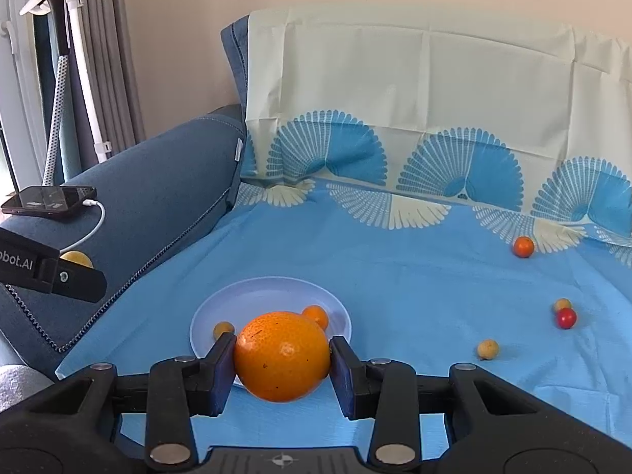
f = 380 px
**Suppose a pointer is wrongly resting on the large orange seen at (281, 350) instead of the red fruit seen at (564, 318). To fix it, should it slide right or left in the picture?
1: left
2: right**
2

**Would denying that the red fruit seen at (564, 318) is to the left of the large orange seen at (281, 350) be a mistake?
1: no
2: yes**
1

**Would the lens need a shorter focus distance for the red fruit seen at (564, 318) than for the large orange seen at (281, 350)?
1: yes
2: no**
2

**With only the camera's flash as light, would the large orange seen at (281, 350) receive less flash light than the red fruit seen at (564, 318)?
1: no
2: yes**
1

